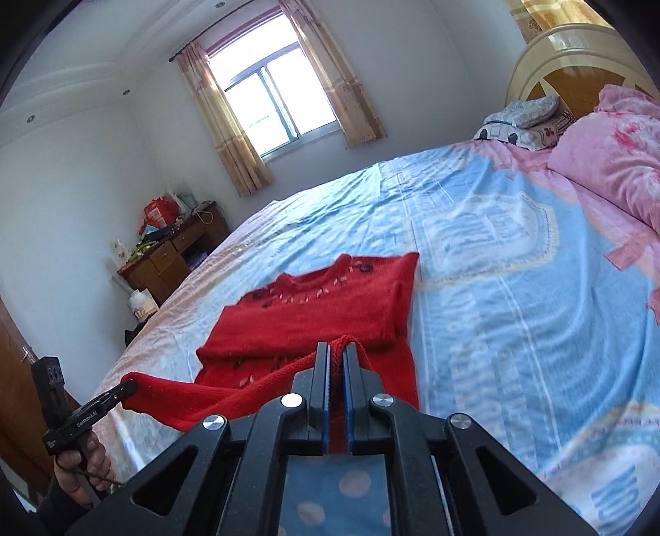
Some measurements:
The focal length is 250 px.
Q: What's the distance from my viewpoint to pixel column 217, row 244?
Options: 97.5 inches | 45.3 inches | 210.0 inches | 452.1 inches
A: 97.5 inches
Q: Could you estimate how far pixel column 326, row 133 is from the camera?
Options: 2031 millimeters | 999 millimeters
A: 2031 millimeters
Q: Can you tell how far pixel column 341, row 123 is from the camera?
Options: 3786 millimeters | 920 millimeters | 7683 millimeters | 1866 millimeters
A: 1866 millimeters
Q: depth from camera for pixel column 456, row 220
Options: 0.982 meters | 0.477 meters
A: 0.477 meters
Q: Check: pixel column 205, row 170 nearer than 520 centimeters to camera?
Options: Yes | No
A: Yes
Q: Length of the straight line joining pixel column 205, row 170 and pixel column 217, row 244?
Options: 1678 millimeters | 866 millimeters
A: 866 millimeters
